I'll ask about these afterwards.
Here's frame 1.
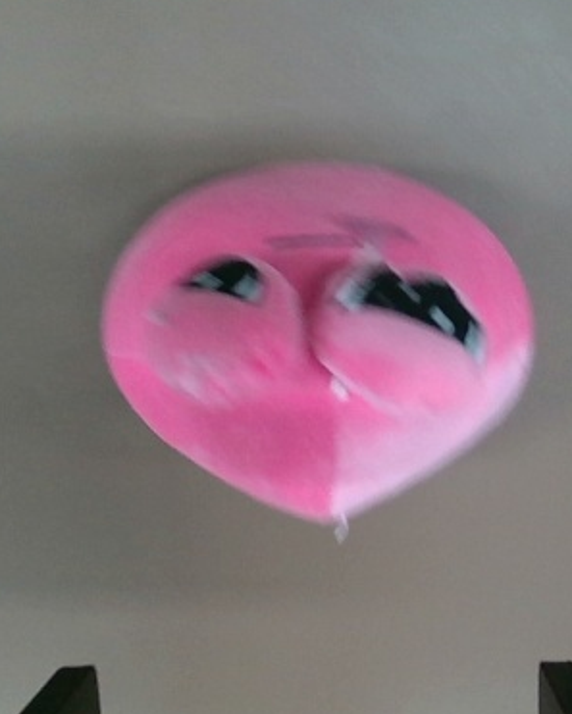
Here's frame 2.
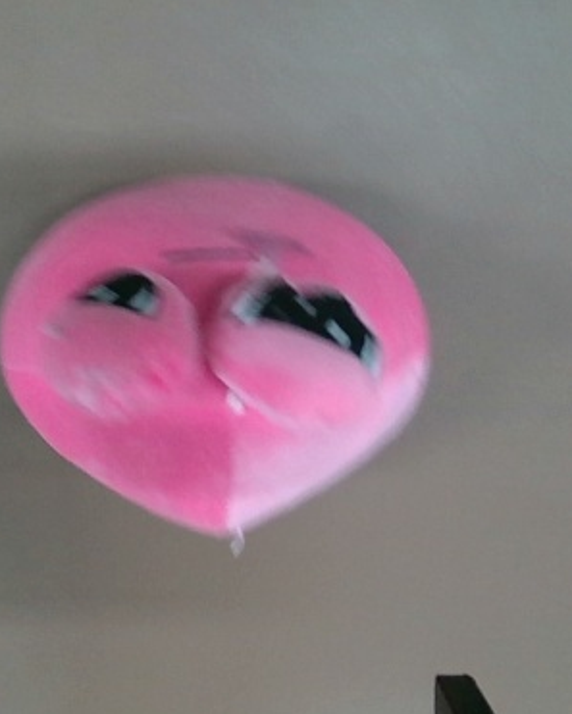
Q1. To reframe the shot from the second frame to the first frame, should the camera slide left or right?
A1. Left.

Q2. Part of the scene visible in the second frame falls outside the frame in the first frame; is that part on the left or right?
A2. Right.

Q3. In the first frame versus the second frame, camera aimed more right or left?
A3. Left.

